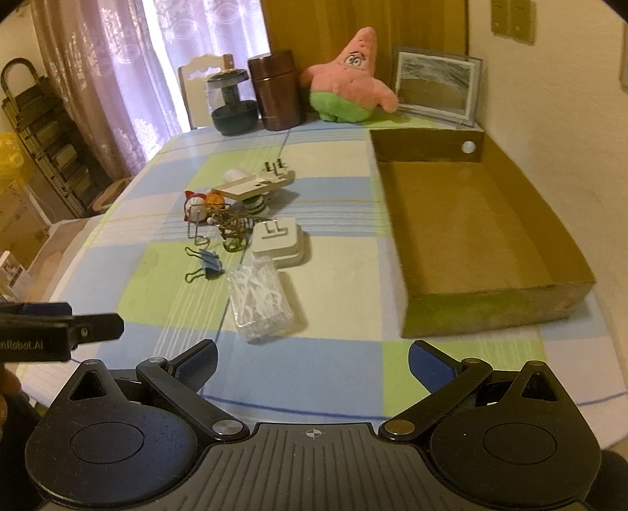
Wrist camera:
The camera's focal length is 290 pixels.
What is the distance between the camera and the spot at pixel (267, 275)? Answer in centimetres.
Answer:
31.4 centimetres
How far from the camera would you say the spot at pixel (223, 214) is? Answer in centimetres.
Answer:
42.9 centimetres
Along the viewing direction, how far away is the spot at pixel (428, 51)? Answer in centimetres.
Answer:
50.7 centimetres
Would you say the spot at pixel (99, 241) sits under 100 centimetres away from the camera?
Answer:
yep
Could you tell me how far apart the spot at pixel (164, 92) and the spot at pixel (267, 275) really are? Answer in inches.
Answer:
68.1 inches
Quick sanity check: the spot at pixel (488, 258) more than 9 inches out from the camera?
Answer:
yep
